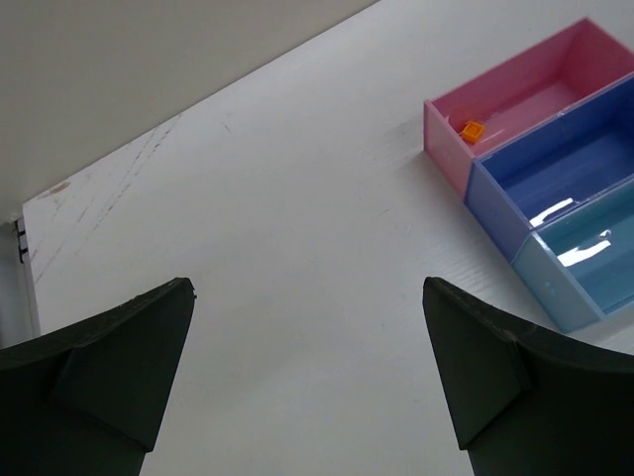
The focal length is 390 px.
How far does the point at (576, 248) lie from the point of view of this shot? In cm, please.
around 33.9 centimetres
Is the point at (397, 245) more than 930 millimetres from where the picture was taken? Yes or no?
no
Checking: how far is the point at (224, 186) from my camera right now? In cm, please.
around 45.2 centimetres
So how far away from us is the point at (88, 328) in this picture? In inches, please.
around 3.8 inches
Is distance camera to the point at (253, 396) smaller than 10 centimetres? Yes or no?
no
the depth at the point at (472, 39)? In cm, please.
around 45.4 centimetres
